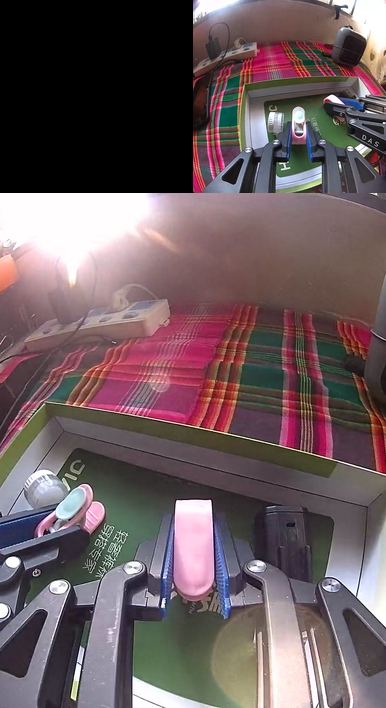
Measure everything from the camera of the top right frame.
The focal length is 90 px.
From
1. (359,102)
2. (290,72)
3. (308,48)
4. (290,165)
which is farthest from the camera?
(308,48)

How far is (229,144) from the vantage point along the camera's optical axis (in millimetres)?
102

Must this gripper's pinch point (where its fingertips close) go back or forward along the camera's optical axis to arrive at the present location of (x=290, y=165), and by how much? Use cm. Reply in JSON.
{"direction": "back", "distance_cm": 3.6}

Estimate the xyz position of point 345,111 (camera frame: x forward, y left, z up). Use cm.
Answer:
(10.0, -7.1, -1.9)

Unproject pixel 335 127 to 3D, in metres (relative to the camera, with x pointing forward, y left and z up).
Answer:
(0.130, -0.074, -0.050)

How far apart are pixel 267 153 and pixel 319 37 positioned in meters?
0.458

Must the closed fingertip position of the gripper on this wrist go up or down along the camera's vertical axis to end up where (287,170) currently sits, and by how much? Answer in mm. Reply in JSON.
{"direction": "down", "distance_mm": 51}

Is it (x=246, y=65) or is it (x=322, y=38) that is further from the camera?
(x=322, y=38)

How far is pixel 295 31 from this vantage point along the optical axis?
1.016 ft

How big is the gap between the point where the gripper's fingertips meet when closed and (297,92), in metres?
0.060

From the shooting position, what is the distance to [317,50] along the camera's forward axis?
307mm

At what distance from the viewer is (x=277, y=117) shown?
10.8 centimetres

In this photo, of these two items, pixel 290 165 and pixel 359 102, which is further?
pixel 359 102

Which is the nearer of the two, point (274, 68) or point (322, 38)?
point (274, 68)

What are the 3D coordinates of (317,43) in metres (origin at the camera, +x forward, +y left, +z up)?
(0.358, -0.125, 0.246)

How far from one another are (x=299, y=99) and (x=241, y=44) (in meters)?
0.301

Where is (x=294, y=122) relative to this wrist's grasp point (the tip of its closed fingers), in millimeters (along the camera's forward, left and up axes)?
(-16, 6, 8)

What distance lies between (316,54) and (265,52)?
6.77 inches

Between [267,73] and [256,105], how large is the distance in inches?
3.44

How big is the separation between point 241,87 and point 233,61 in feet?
0.423

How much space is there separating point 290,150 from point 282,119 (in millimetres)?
41

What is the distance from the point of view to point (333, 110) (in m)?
0.124

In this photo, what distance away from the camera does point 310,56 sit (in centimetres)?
27.3

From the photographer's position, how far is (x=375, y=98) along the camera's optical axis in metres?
0.102

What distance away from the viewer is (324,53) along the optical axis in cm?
29.1

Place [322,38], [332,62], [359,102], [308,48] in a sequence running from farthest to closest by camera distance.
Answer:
[322,38], [308,48], [332,62], [359,102]

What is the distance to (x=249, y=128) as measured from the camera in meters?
0.117
